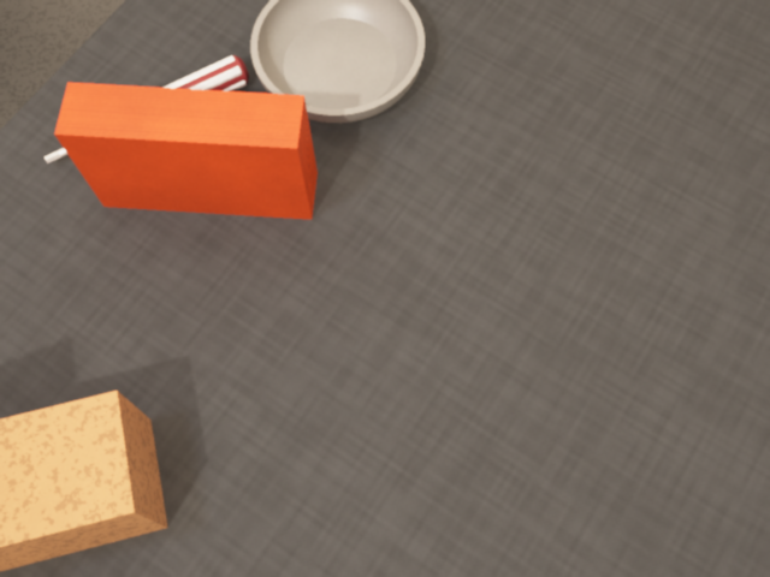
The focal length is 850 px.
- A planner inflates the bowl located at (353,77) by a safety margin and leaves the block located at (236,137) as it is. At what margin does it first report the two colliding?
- approximately 2.7 centimetres
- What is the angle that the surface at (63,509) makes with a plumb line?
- approximately 90 deg
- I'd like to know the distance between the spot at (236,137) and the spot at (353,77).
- approximately 14.6 centimetres
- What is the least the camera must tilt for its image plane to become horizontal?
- approximately 22 deg
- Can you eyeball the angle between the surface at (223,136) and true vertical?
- approximately 90 deg
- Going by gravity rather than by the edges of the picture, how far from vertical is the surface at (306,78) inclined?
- approximately 90 deg
